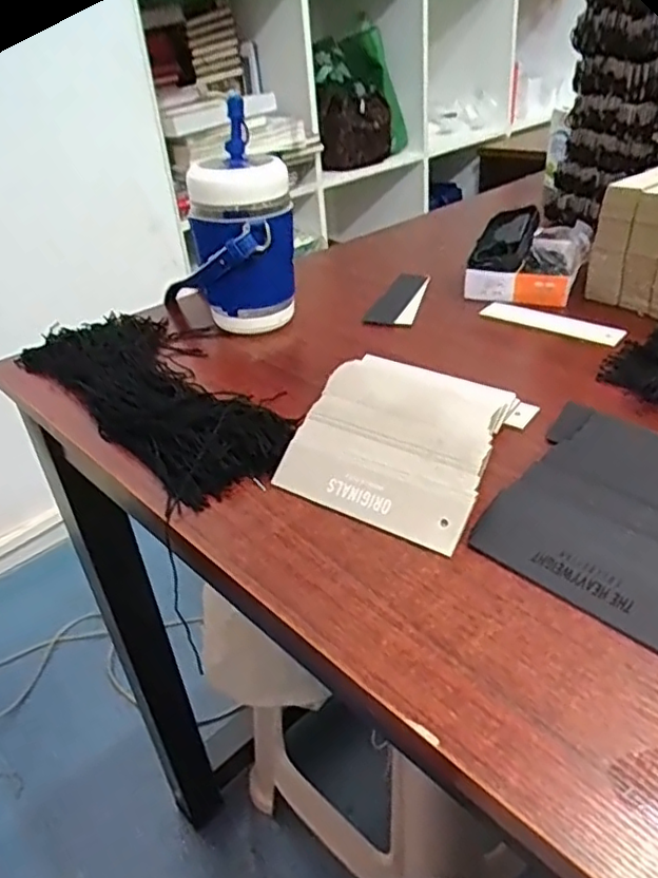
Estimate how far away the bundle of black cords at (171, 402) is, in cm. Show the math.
Opposite edges: (60, 327), (260, 480)
Physical size ≈ 19.6 cm
Apparent size = √((260 − 60)² + (480 − 327)²) = 252 px
Focal length ≈ 660 px
Depth = focal length × physical size ÷ apparent size = 660 × 19.6 ÷ 252 = 51.3 cm
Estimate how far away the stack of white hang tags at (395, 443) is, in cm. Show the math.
Opposite edges: (296, 431), (475, 504)
Physical size ≈ 12.7 cm
Apparent size = √((475 − 296)² + (504 − 431)²) = 193 px
Depth = focal length × physical size ÷ apparent size = 660 × 12.7 ÷ 193 = 43.4 cm
